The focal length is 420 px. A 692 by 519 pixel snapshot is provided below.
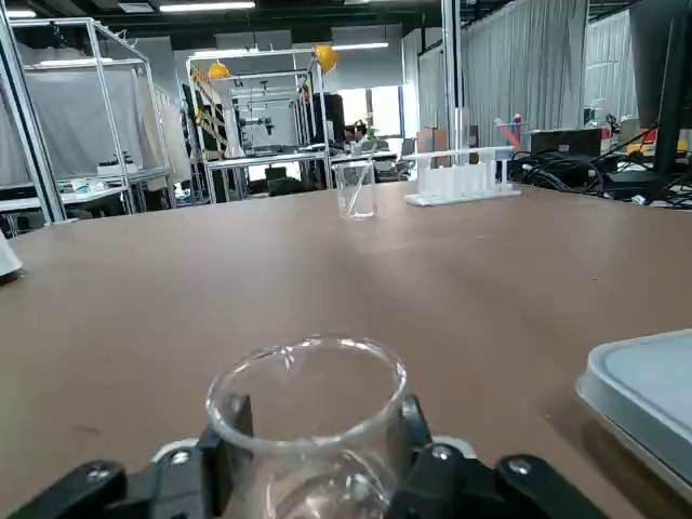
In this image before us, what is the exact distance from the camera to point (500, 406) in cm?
21.5

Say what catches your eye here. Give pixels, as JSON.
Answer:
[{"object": "small beaker", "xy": [308, 431]}]

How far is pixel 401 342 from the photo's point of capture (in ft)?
0.96

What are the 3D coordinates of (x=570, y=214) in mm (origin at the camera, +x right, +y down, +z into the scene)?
(341, -71, 637)

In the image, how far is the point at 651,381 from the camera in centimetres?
16.2

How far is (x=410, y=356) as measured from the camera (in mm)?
273

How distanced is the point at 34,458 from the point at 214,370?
10.1 cm

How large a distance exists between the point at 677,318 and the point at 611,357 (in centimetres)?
15.9

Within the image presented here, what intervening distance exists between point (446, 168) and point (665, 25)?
25.13 inches

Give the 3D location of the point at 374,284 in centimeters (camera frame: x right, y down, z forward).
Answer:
(2.7, 2.3, 41.5)

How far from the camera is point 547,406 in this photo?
21.2 centimetres

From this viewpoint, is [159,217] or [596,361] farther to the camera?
[159,217]

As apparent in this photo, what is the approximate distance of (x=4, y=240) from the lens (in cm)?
57.1

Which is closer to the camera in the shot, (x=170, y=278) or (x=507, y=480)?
(x=507, y=480)

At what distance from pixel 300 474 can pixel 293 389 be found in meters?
0.04

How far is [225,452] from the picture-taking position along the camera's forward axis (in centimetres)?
11.6

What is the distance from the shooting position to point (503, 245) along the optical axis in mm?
506

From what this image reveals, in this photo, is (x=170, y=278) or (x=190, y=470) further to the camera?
(x=170, y=278)
